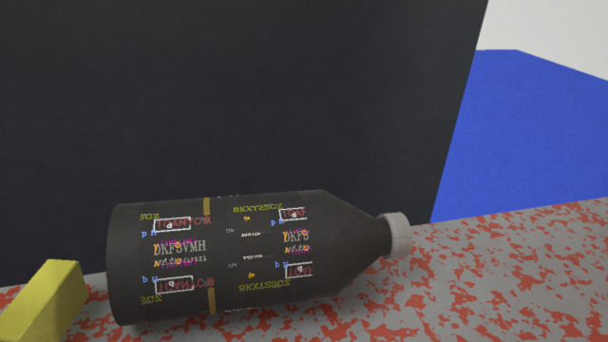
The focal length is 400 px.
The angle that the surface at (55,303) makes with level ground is 90 deg.
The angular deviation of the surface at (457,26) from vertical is 0 deg.
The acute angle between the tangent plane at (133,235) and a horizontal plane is 25 deg.
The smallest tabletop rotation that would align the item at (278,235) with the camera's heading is 75 deg.
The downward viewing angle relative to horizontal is 30 deg.
